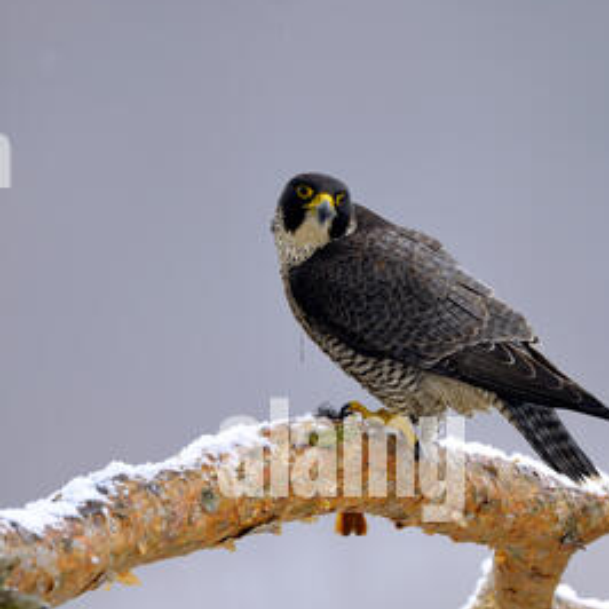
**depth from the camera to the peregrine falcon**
About 1.69 m

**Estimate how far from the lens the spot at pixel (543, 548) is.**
About 1.70 m

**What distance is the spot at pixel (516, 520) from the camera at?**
About 1.67 m

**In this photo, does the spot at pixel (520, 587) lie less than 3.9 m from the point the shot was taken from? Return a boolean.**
True

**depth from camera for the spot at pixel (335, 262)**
About 1.73 m

